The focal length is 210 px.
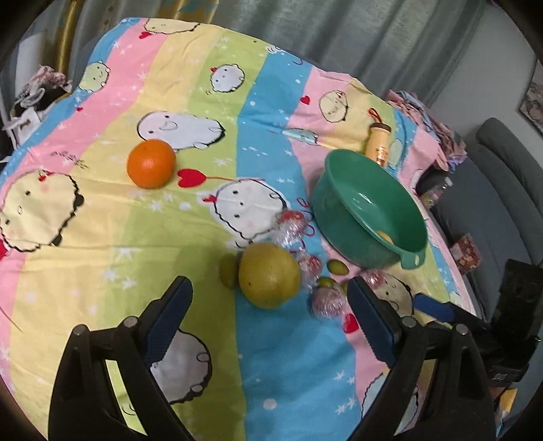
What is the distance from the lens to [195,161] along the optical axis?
0.937 ft

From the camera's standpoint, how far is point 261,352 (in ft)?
0.52

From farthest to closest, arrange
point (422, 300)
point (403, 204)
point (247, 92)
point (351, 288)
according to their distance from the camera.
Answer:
1. point (247, 92)
2. point (403, 204)
3. point (422, 300)
4. point (351, 288)

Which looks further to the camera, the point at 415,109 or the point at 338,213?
the point at 415,109

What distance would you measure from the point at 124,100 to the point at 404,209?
622 mm

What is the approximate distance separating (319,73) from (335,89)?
0.07m

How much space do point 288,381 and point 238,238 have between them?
6.27 inches

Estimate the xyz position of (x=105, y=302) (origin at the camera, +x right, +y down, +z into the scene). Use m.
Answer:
(-0.145, 0.070, 0.127)

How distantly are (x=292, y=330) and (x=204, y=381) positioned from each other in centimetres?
9.7

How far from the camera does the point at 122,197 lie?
0.20 metres

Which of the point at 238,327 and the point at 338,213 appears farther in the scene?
the point at 338,213

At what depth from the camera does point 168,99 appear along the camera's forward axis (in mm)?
364

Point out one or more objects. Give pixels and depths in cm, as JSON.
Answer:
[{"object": "large yellow-green fruit", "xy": [270, 280], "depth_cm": 16.3}, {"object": "small green fruit", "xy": [229, 270], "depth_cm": 18.9}, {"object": "striped bedsheet", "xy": [102, 237], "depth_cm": 15.9}, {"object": "green bowl", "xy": [365, 200], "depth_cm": 37.8}, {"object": "orange", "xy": [152, 164], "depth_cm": 20.3}]

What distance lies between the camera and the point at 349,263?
272 mm

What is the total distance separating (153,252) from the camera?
176 millimetres

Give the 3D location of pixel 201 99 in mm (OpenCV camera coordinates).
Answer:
(-161, -278, 393)

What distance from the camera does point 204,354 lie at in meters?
0.14

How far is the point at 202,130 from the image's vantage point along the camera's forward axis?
34.4 cm
